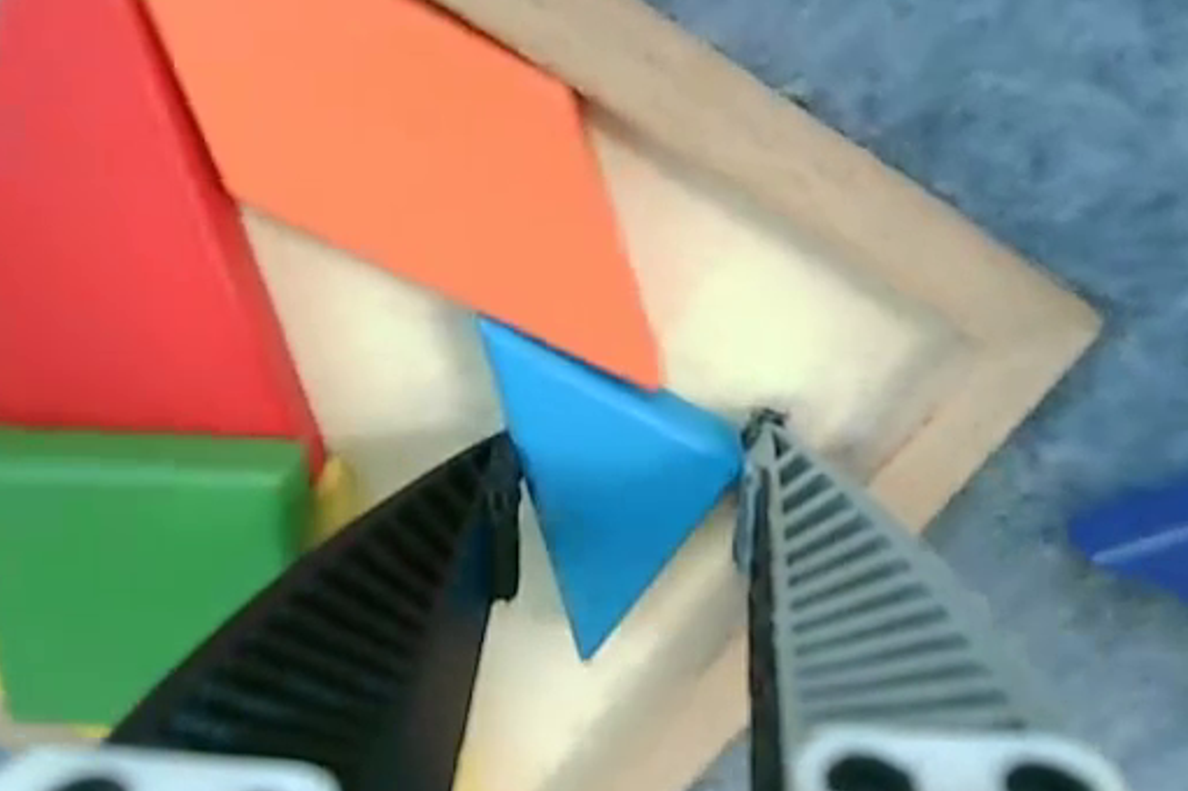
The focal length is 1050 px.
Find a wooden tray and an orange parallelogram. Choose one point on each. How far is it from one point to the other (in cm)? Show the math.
Wooden tray: pixel (840, 198), depth ~ 10.4 cm
Orange parallelogram: pixel (377, 129), depth ~ 10.0 cm
Gap in the image plane ~ 4.6 cm
Depth gap = 10.4 - 10.0 = 0.4 cm
Distance = sqrt(gap in the image plane**2 + depth gap**2) = sqrt(4.6**2 + 0.4**2) = 4.6 cm
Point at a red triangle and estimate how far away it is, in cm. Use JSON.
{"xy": [52, 317], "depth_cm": 10.8}
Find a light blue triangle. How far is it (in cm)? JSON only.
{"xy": [619, 512], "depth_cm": 11.7}
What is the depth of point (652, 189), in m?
0.105
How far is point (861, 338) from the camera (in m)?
0.112
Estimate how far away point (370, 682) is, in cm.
8.7
